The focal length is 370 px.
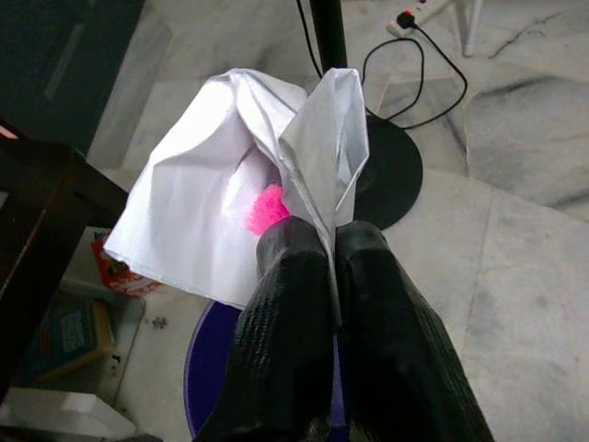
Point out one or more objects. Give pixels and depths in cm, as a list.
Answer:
- crumpled white wrapper (231,194): 13.0 cm

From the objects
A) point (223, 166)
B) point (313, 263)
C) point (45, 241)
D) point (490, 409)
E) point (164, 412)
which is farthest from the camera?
point (164, 412)

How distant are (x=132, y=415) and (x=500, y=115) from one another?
38.42 inches

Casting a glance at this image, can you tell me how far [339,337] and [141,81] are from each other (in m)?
1.150

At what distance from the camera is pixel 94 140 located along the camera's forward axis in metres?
1.009

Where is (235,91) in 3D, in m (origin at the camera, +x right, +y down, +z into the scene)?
(-0.020, -0.044, 0.131)

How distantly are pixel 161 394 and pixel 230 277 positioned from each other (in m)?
0.757

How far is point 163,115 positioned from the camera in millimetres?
987

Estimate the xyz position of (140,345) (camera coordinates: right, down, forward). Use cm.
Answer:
(-32.1, 26.9, 79.1)

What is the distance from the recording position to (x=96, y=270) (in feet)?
2.640

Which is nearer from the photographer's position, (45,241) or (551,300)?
(45,241)

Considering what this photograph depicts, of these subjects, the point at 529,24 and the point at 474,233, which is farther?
the point at 529,24

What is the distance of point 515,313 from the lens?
65.4cm

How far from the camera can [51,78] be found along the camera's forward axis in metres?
0.889

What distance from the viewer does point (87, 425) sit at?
0.618 meters

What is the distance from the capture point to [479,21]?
883 mm

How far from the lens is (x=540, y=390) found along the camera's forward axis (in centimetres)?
60.7

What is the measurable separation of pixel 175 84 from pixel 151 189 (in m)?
1.008
